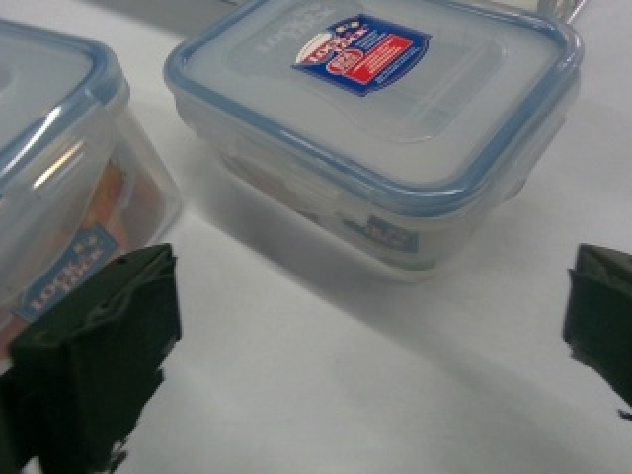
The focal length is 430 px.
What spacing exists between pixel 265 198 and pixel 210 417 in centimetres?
8.8

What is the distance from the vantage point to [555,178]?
16.4cm

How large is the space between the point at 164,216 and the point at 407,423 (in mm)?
128

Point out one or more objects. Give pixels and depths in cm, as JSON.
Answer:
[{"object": "blue-rimmed lid", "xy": [380, 127], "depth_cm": 12.2}]

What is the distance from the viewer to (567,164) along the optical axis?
16.6 cm

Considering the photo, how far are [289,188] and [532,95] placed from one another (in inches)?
3.02

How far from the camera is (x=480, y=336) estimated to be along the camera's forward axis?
0.444ft

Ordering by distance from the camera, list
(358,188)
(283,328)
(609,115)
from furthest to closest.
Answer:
(609,115) → (283,328) → (358,188)

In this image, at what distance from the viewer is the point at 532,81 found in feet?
0.404

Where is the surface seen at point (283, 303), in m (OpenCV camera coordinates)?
(-0.011, 0.024, 0.155)

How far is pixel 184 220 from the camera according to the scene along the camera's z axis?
18.5 cm

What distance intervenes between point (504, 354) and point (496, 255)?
3.6cm

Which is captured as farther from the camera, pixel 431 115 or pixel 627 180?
pixel 627 180

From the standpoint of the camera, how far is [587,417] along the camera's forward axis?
0.385ft

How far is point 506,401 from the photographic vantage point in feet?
0.405

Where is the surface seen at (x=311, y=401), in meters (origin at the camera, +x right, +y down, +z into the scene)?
(-0.001, 0.052, 0.134)

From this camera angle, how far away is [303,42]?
14.8 cm

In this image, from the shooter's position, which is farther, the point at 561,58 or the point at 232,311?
the point at 232,311
